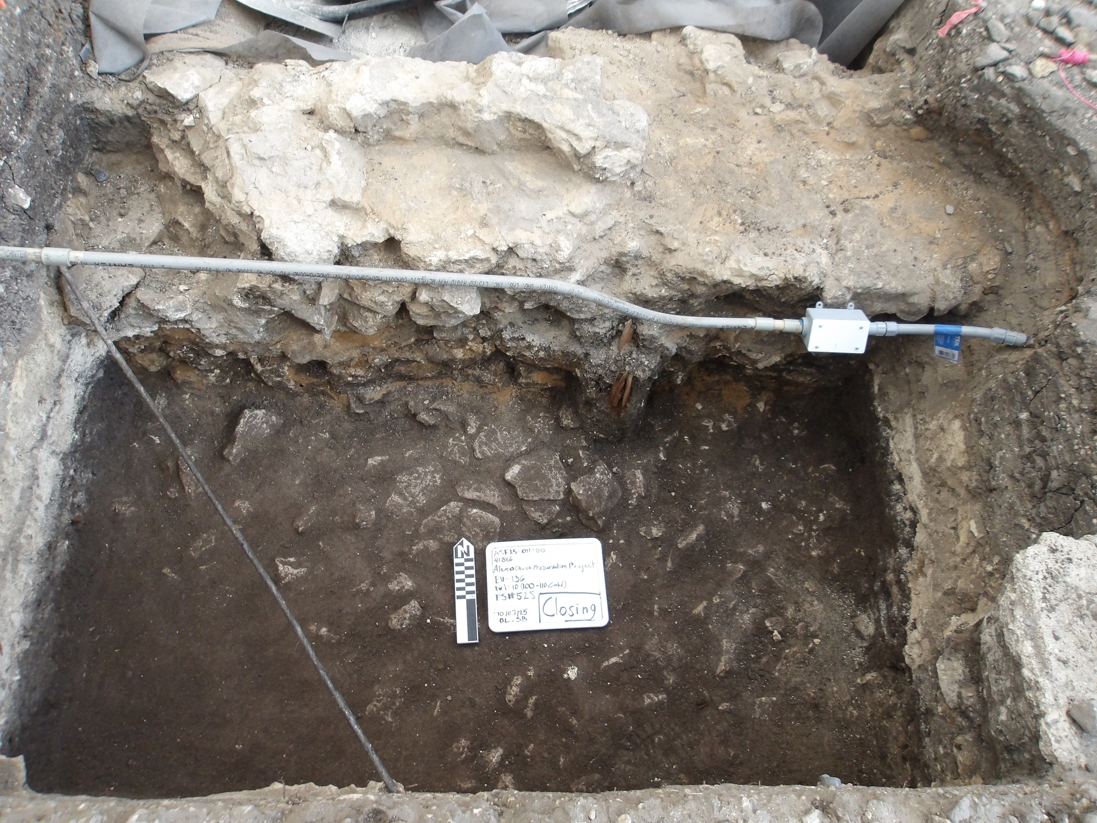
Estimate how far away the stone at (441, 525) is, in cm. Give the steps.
Opposite edges: (419, 528), (459, 528)
Actual size: about 10.1 cm
Size in pixels = 459 - 419 = 40 px
Focal length: about 850 px
Distance = focal length * actual size / size in pixels = 850 * 10.1 / 40 = 214.6 cm
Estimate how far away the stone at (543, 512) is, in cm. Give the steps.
Opposite edges: (521, 506), (560, 506)
Actual size: about 9.8 cm
Size in pixels = 560 - 521 = 39 px
Distance = focal length * actual size / size in pixels = 850 * 9.8 / 39 = 213.6 cm
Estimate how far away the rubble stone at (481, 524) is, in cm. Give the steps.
Opposite edges: (461, 524), (500, 524)
Actual size: about 9.8 cm
Size in pixels = 500 - 461 = 39 px
Distance = focal length * actual size / size in pixels = 850 * 9.8 / 39 = 213.6 cm
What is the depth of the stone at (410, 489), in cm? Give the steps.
Opposite edges: (435, 463), (395, 514)
Actual size: about 16.3 cm
Size in pixels = sqrt((435 - 395)^2 + (514 - 463)^2) = 65 px
Distance = focal length * actual size / size in pixels = 850 * 16.3 / 65 = 213.2 cm
